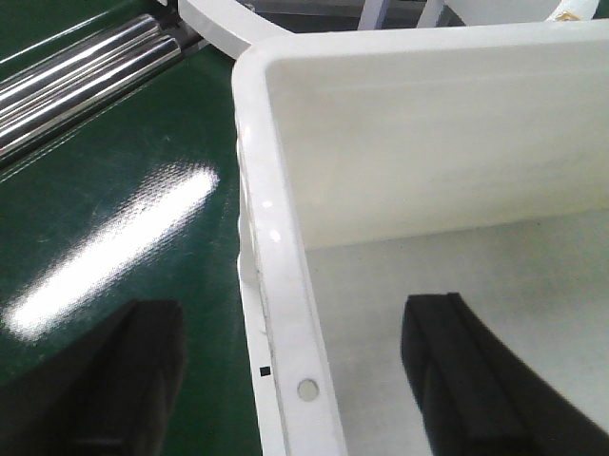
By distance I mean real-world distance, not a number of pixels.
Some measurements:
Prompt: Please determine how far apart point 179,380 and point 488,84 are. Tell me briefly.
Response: Point 179,380 and point 488,84 are 21.4 centimetres apart.

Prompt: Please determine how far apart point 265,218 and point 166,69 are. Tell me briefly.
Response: Point 265,218 and point 166,69 are 38.2 centimetres apart.

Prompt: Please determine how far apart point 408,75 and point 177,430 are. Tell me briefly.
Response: Point 408,75 and point 177,430 are 28.1 centimetres apart.

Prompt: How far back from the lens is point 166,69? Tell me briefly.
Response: The camera sees point 166,69 at a depth of 49.8 centimetres.

